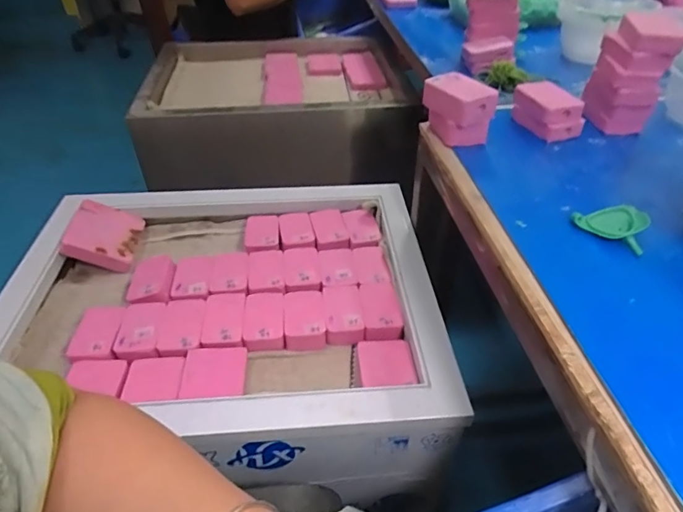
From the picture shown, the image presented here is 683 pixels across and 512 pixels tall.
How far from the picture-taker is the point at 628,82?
19.08 inches

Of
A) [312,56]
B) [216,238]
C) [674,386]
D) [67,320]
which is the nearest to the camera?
[674,386]

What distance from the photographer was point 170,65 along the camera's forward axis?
0.967 m

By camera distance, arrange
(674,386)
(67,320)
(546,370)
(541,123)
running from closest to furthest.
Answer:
1. (674,386)
2. (546,370)
3. (541,123)
4. (67,320)

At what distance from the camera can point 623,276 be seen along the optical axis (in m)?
0.356

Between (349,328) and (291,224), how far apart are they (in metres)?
0.205

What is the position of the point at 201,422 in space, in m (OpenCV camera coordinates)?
(-0.127, 0.151, 0.430)

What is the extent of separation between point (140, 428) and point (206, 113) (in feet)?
2.012

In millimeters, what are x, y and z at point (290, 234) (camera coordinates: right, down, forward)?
(-72, -31, 667)

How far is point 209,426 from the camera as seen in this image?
0.427 metres

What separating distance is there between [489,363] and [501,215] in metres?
0.707

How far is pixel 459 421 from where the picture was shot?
0.442 metres

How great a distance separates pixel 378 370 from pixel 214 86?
79.0 centimetres

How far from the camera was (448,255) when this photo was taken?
0.757m

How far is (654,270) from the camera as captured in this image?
14.27 inches

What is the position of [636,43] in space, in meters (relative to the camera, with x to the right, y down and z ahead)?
(0.292, -0.210, 0.470)

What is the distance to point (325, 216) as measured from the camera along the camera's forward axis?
699 millimetres

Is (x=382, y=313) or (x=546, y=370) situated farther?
(x=382, y=313)

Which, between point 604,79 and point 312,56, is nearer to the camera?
point 604,79

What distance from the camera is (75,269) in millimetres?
636

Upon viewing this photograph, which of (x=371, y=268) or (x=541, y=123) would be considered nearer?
(x=541, y=123)

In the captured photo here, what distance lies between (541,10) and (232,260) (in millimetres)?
691

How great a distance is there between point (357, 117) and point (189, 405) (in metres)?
0.562
